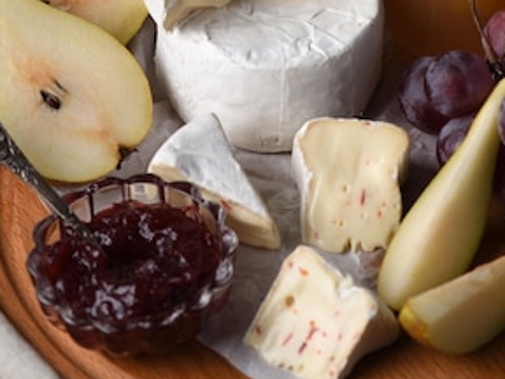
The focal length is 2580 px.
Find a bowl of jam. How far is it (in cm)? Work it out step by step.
Position in the image: (134, 265)
Edge pixels: (35, 290), (237, 241)
Apparent span = sqrt((237 - 35)^2 + (290 - 241)^2) = 208 px
Actual span: about 6.6 cm
Depth = focal length * actual span / apparent span = 2580 * 6.6 / 208 = 81.9 cm
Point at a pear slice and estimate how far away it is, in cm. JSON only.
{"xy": [446, 213], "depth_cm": 83.0}
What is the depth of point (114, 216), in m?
0.83
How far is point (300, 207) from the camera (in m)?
0.86
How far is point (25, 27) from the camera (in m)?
0.89
